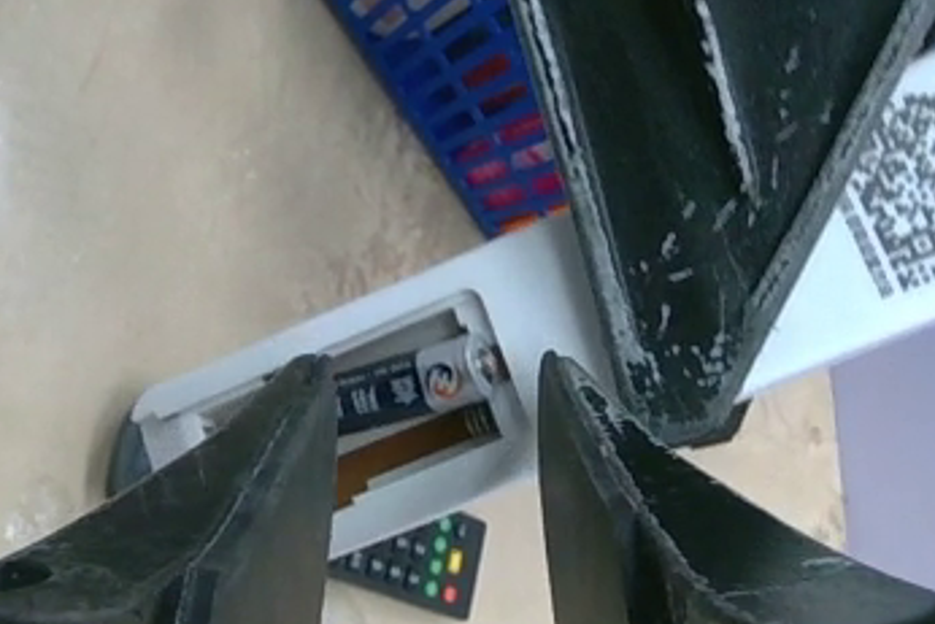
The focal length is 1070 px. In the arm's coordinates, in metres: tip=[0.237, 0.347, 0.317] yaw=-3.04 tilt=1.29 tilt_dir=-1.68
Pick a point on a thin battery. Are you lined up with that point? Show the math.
Thin battery: at (452, 374)
Where the gripper would land if it went straight down: (372, 395)
Error right in the picture ≈ 0.007 m
Error up in the picture ≈ 0.003 m
Picture right, in the arm's axes = (cos(yaw), sin(yaw)) = (cos(-3.04), sin(-3.04)) = (-0.995, -0.101)
Picture up, in the arm's axes = (-sin(yaw), cos(yaw)) = (0.101, -0.995)
Move = error right × picture right + error up × picture up = 0.007 × (-0.995, -0.101) + 0.003 × (0.101, -0.995) = (-0.007, -0.004) m
Goal = tip + move = (0.237, 0.347) + (-0.007, -0.004) = (0.230, 0.343) m
Length of the move = √((-0.007)² + (-0.004)²) = 0.008 m
Lined up (within 0.02 m)? 0.008 < 0.02, so yes
